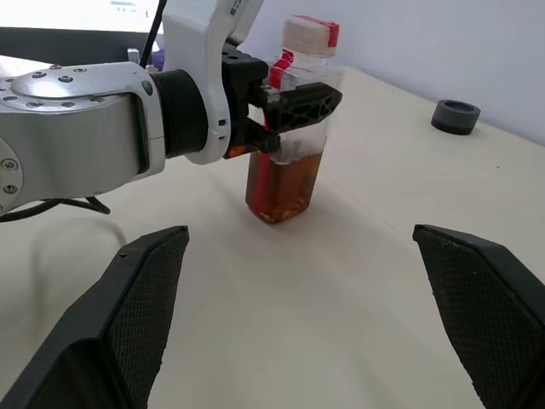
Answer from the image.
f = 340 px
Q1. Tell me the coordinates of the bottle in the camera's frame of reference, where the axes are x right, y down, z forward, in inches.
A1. 0.5, -0.9, 10.7

